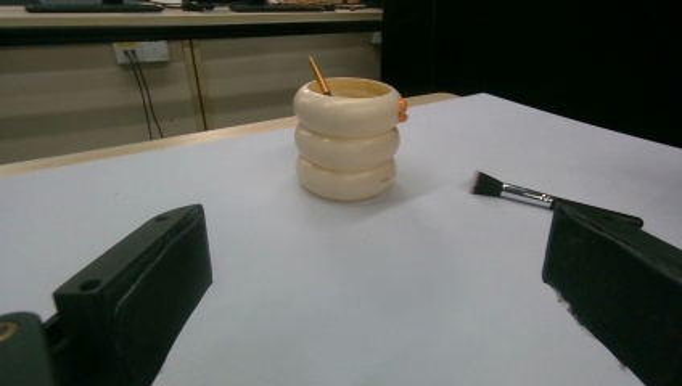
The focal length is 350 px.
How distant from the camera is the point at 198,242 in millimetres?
84

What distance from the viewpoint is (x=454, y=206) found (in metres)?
0.338

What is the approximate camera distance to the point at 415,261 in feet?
0.879

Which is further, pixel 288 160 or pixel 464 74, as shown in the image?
pixel 464 74

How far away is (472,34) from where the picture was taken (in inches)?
51.16

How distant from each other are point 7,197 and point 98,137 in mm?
1145

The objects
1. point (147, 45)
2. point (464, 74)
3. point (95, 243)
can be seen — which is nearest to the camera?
point (95, 243)

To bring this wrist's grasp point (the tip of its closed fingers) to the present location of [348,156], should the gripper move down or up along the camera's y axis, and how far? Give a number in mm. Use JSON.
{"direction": "up", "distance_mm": 39}

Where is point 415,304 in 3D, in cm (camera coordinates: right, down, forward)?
(4.9, 7.4, 23.1)

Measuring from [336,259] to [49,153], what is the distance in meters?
1.412

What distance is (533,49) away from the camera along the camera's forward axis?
1.084 metres

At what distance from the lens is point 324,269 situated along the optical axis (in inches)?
10.11

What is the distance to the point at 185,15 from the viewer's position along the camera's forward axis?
1288mm

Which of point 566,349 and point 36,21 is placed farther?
point 36,21

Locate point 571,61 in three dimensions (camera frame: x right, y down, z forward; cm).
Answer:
(65.6, -37.4, 98.5)

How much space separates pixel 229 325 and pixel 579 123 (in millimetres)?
603

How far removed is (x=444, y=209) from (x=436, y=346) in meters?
0.153

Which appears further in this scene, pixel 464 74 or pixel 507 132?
pixel 464 74

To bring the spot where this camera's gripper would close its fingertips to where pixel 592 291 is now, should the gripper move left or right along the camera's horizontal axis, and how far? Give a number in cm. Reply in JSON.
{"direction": "right", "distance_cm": 3.9}

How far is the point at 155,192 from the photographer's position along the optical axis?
0.342 meters

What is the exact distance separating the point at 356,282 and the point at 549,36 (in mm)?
1123

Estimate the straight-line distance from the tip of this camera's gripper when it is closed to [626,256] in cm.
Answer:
6.7

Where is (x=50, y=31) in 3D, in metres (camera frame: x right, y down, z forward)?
(-0.696, -0.388, 0.830)

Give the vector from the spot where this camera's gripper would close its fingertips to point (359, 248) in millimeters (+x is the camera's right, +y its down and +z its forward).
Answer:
(5, 37, 165)

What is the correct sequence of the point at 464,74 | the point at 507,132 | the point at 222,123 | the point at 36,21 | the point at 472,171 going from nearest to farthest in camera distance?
the point at 472,171
the point at 507,132
the point at 36,21
the point at 464,74
the point at 222,123

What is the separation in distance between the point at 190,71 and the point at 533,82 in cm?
125.2

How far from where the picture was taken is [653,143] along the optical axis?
0.486m
